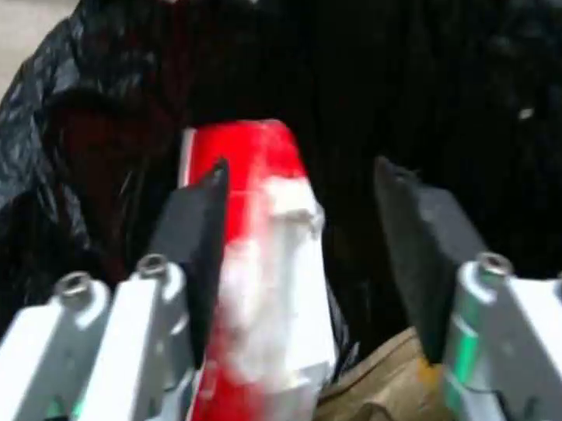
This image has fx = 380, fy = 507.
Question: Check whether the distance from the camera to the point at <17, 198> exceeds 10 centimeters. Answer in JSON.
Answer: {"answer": true}

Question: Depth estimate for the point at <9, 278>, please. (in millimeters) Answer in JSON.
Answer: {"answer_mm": 140}

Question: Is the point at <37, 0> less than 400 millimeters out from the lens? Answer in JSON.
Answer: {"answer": false}

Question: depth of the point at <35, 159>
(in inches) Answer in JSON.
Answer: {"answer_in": 6}

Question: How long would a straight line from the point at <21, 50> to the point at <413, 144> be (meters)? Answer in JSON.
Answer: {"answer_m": 0.65}

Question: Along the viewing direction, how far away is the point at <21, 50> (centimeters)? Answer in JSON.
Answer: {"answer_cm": 60}

